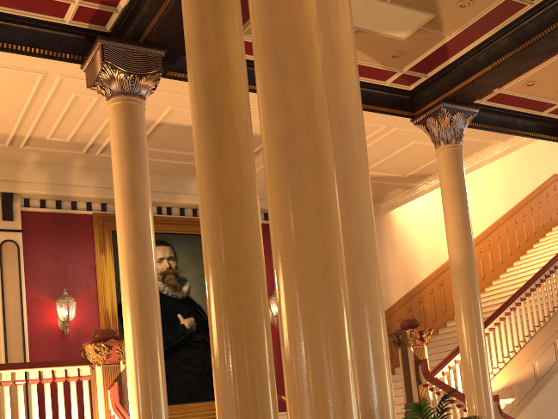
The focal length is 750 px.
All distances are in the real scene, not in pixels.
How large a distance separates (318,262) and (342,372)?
1.74 ft

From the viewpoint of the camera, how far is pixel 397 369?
47.8 feet

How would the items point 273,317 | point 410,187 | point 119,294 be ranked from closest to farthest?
point 119,294 → point 273,317 → point 410,187

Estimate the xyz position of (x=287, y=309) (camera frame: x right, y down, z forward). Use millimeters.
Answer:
(44, 466, 3508)

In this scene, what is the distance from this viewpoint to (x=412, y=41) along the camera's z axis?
350 inches

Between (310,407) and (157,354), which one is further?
(157,354)

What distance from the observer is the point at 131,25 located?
26.4 ft

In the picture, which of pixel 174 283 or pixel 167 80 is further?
pixel 174 283

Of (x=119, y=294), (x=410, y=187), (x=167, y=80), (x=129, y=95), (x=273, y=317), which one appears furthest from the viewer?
(x=410, y=187)

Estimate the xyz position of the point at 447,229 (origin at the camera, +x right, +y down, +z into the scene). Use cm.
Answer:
(219, 24, 966)

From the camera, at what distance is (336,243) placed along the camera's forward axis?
3.60 m

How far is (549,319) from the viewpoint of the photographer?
11.7m

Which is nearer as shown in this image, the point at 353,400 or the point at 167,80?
the point at 353,400

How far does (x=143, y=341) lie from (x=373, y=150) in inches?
255

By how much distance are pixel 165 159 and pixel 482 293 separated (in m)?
7.81

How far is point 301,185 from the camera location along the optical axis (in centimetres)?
362

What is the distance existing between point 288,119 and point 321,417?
4.69 ft

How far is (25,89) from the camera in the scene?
965 cm

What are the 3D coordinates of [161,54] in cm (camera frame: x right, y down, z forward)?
(-116, -150, 800)

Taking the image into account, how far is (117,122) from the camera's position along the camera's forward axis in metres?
7.78

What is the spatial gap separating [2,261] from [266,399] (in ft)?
27.7

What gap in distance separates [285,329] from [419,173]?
10.8m

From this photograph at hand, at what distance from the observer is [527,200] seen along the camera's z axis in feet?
58.6
